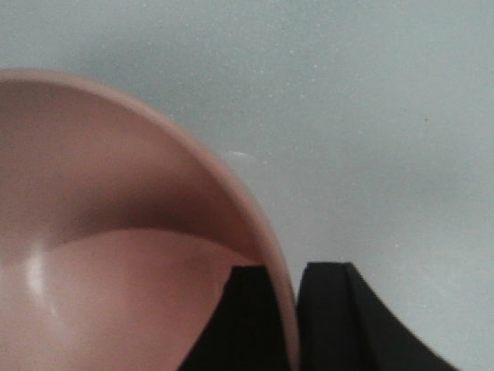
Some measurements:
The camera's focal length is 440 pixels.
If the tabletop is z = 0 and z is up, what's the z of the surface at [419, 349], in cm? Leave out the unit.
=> 11.3
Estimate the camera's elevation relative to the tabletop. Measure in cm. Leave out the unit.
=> 19.5
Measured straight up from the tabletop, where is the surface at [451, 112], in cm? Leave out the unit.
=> 0.0
